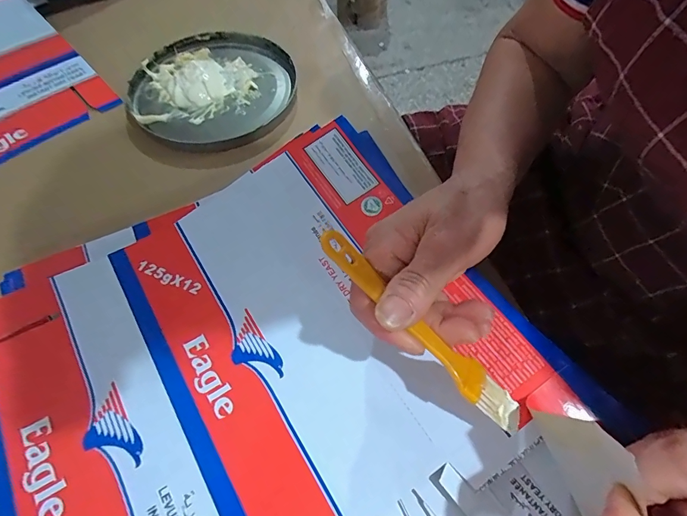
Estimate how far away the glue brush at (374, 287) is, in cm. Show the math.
Opposite edges: (324, 231), (518, 427)
True size across the view ~ 14.0 cm
Apparent size = sqrt((518 - 324)**2 + (427 - 231)**2) = 276 px
Focal length ~ 390 px
Depth = focal length * true size / apparent size = 390 * 14.0 / 276 = 19.8 cm
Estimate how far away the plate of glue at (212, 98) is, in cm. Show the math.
Opposite edges: (127, 91), (296, 91)
True size across the view ~ 17.5 cm
Apparent size = 296 - 127 = 169 px
Depth = focal length * true size / apparent size = 390 * 17.5 / 169 = 40.4 cm
